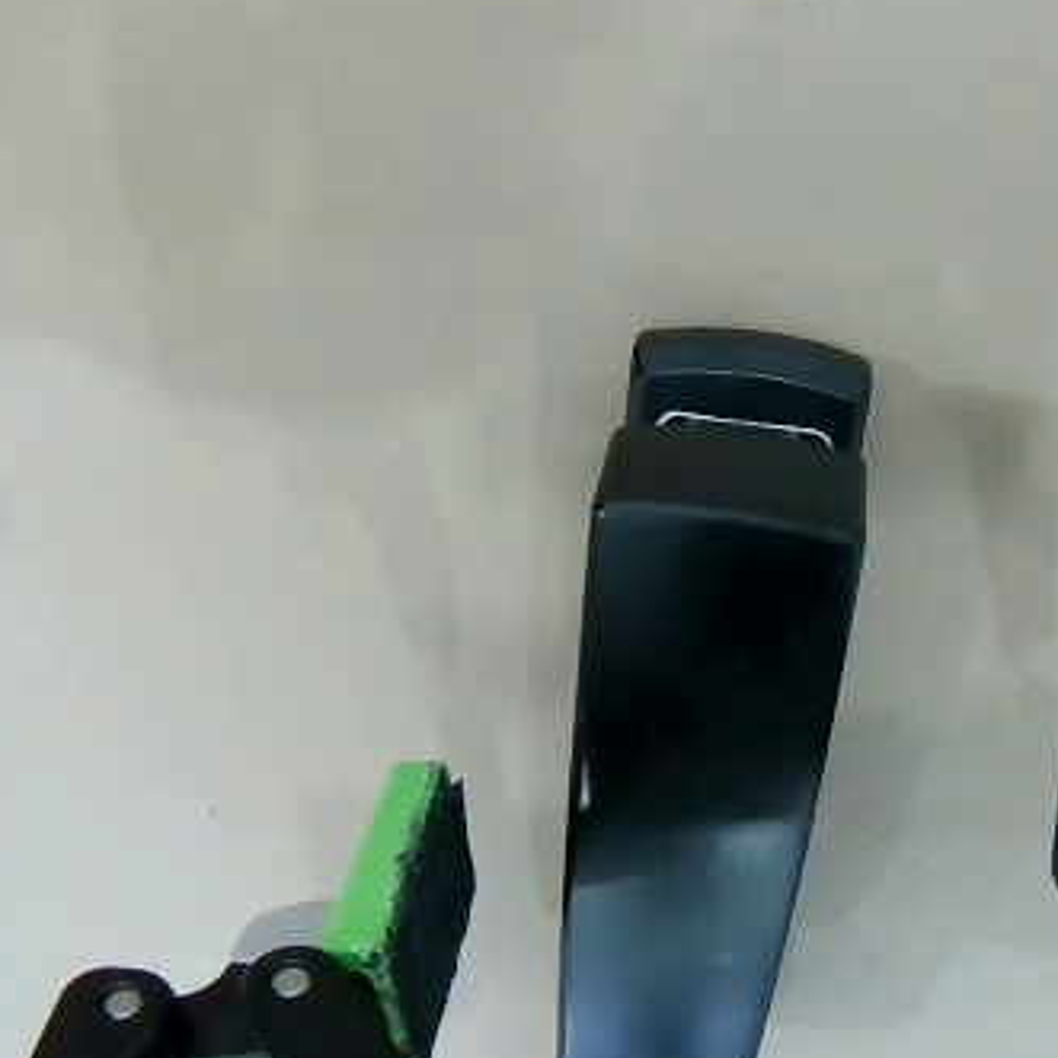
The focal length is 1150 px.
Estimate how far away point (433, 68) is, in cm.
15.8
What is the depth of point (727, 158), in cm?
15.9
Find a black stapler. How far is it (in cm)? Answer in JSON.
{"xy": [727, 519], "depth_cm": 11.4}
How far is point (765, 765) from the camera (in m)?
0.125
